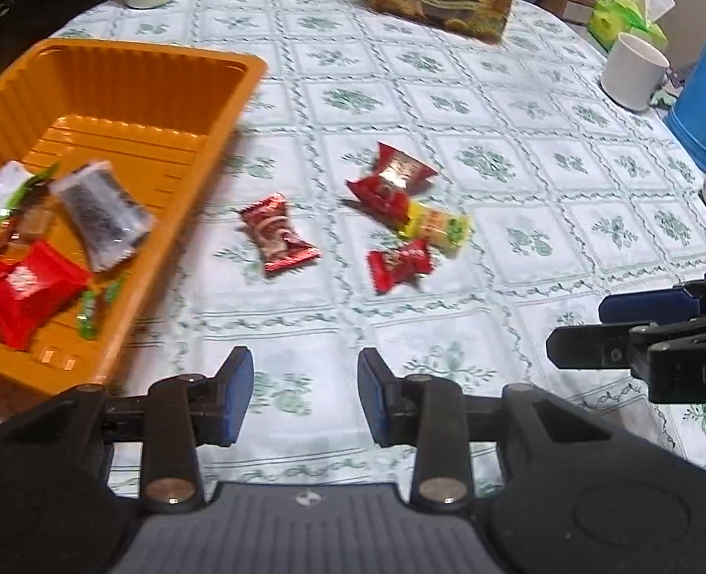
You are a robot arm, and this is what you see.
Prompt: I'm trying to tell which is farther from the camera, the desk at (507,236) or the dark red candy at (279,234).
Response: the desk

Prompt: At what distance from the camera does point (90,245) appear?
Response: 25.1 centimeters

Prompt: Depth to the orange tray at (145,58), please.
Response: 30.2 centimeters

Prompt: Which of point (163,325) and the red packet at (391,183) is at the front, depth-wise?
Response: point (163,325)

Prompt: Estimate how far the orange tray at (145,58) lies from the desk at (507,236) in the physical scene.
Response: 30.9 centimeters

